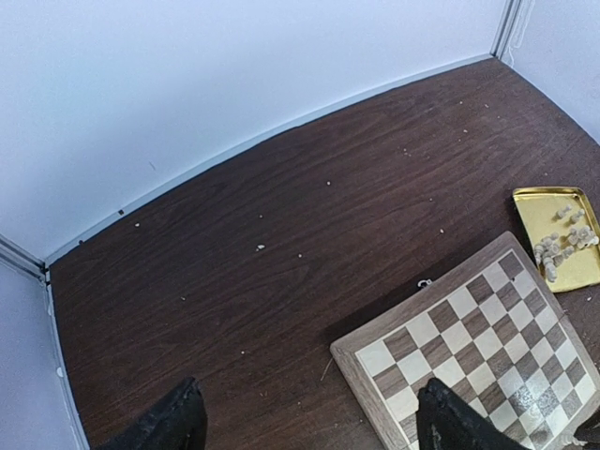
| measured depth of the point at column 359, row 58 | 506 mm |
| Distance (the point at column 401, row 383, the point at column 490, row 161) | 392 mm |
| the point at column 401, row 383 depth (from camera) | 304 mm |
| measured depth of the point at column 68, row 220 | 436 mm |
